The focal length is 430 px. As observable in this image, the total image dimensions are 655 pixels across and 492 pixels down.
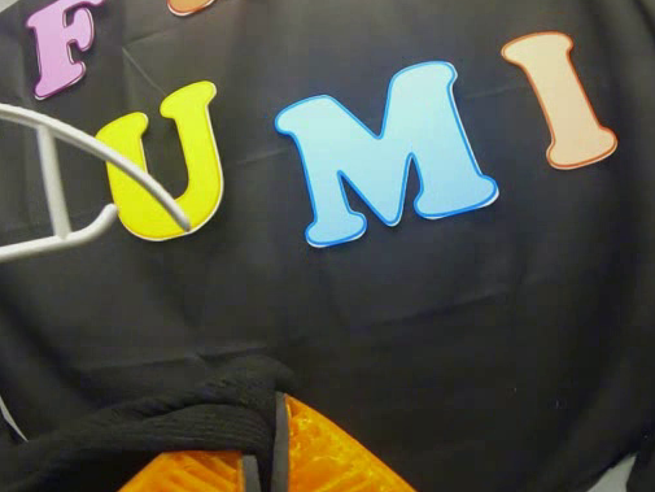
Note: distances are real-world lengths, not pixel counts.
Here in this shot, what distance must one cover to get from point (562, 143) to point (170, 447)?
725mm

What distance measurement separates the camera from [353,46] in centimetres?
65.4

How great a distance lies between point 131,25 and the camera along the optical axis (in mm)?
710

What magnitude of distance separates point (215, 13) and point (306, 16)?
0.637 ft

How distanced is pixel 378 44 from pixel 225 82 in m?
0.292

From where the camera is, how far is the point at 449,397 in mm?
671

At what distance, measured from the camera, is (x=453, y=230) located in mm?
653

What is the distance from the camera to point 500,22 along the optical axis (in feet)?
1.993

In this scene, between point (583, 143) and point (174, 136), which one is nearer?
point (583, 143)

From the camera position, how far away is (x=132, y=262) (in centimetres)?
69.7

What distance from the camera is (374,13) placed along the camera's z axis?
64.3 cm

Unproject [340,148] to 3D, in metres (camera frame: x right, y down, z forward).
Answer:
(0.024, -0.181, 0.667)

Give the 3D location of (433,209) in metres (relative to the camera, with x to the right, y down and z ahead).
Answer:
(0.173, -0.064, 0.653)

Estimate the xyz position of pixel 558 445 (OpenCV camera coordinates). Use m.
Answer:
(0.517, 0.493, 0.699)

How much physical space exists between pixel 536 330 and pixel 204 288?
590 mm

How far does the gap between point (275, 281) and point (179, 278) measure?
0.571 feet

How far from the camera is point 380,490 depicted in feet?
0.281

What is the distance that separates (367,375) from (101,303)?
507mm

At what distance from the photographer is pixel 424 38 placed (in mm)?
633
